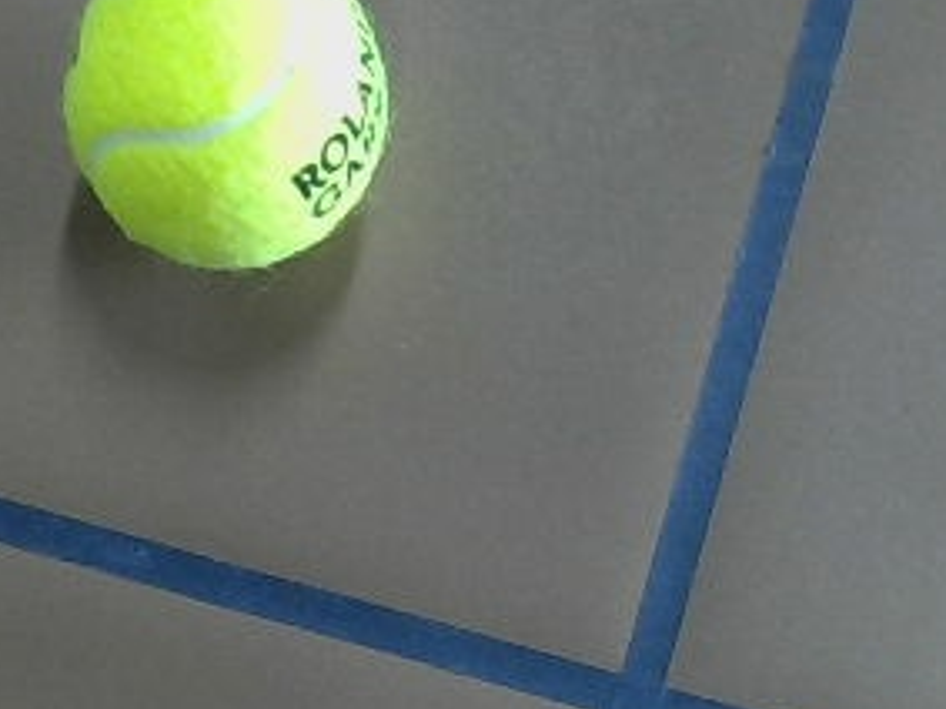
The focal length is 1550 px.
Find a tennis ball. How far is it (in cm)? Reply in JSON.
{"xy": [222, 95], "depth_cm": 29.6}
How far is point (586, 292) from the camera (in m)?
0.357
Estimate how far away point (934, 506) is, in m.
0.353
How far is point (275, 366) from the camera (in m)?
0.358
